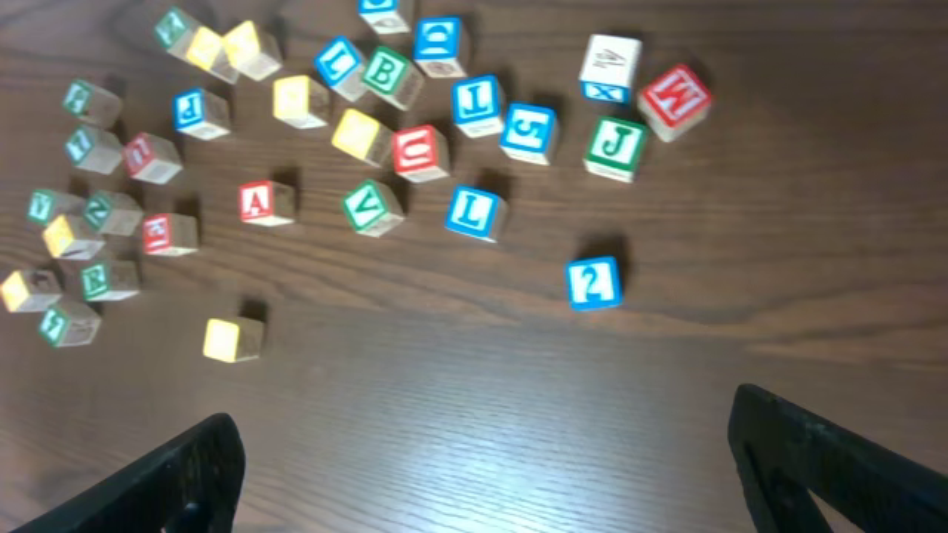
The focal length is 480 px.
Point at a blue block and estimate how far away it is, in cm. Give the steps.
Pixel: (594, 286)
Opposite edges: (568, 288), (619, 280)
Size in pixels = sqrt((619 - 568)^2 + (288 - 280)^2) = 52 px
Actual size: about 3.1 cm
Distance = focal length * actual size / size in pixels = 480 * 3.1 / 52 = 28.6 cm
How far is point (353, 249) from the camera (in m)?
0.379
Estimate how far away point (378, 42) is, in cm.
38.3
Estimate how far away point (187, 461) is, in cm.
7.9
